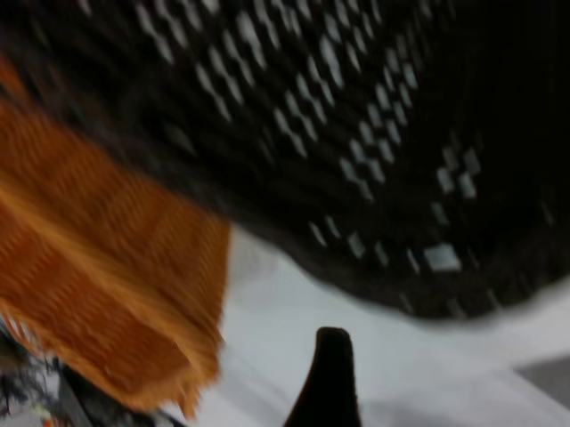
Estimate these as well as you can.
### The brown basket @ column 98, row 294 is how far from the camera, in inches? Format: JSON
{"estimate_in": 14.4}

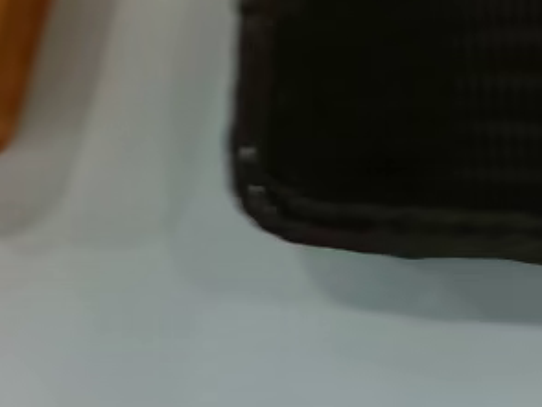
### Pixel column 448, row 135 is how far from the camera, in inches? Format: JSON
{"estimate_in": 18.6}

